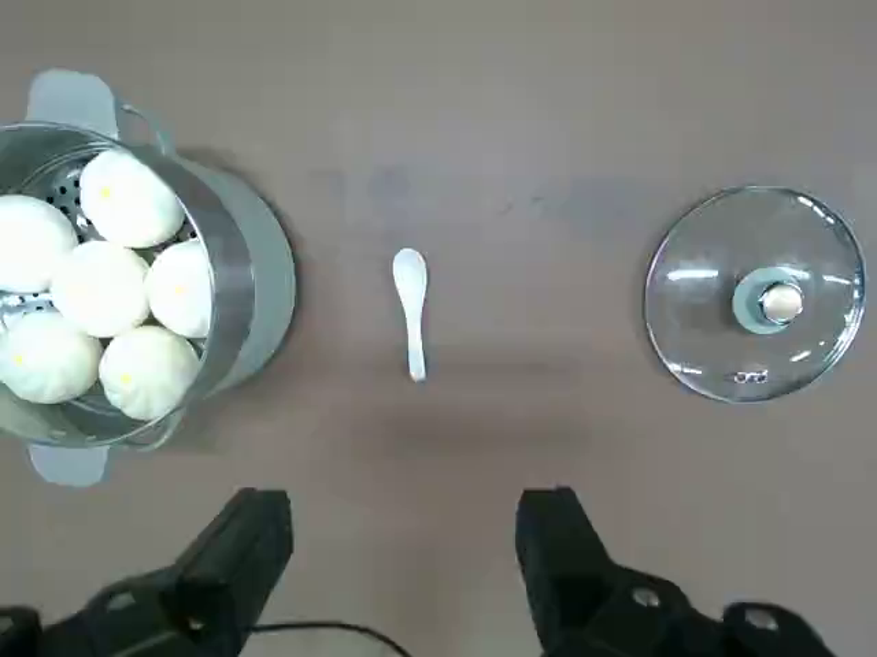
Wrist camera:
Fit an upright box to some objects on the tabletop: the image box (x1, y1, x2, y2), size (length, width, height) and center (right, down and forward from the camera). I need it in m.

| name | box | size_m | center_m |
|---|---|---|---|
| glass pot lid | [644, 188, 866, 402] | [0.230, 0.227, 0.081] | [0.339, -0.029, 0.538] |

